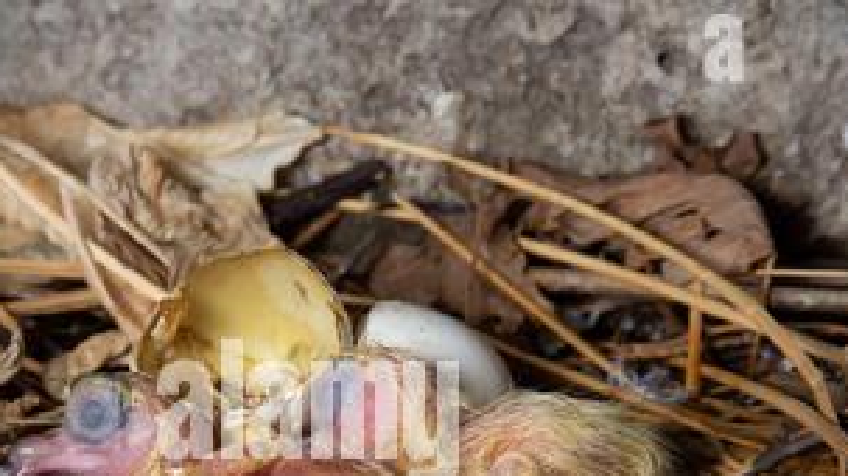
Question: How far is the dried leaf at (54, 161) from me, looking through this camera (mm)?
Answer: About 591 millimetres.

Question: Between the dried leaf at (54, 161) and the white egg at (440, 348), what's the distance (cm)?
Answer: About 11.8 centimetres.

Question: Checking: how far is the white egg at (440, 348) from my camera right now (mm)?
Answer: About 524 millimetres.

